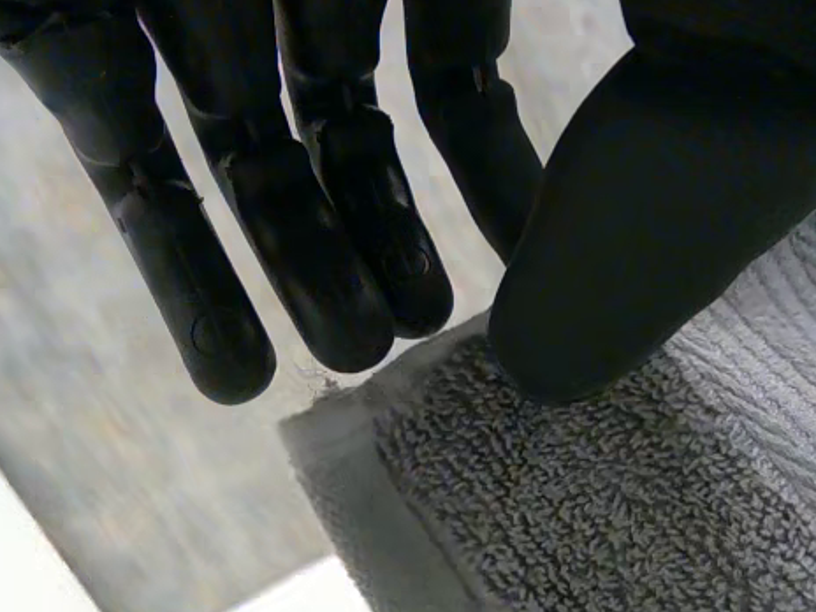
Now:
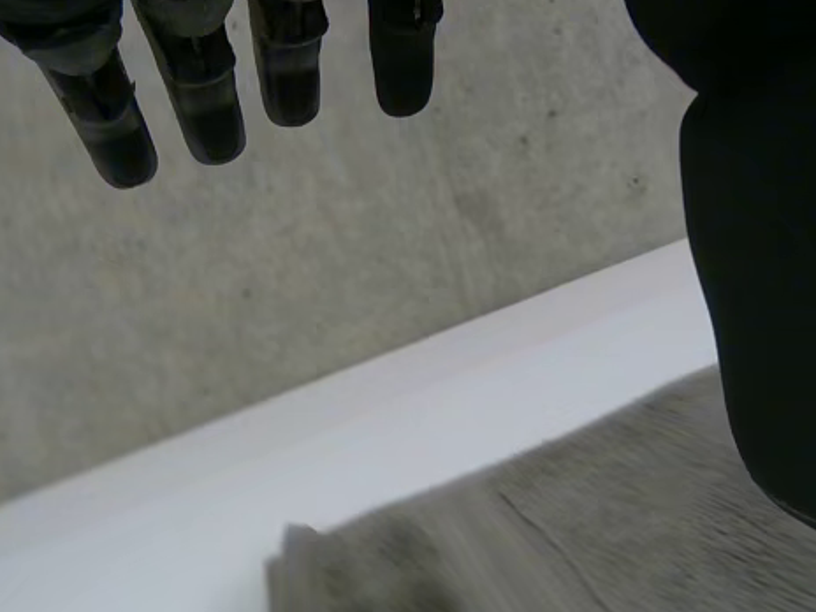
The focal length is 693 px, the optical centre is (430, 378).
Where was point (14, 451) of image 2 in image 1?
[230, 566]
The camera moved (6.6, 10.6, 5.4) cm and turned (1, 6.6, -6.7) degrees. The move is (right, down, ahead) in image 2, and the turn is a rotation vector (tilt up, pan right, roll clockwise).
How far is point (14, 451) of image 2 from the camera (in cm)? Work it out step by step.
Match in image 1: (230, 566)
Lens distortion: small
With the camera's turn undone = (230, 566) rotated by (-1, -6.6, 6.7) degrees = (116, 557)
Parallax in y = 557 − 451 = 106 px
Pixels from centre = 557 − 378 = 179 px
Depth = (focal length × move down − pixels from centre × move ahead) ÷ parallax = (693 × 10.6 − 179 × 5.4) ÷ 106 = (7345.8 − 966.6) ÷ 106 = 6379.2 ÷ 106 = 60.2 cm
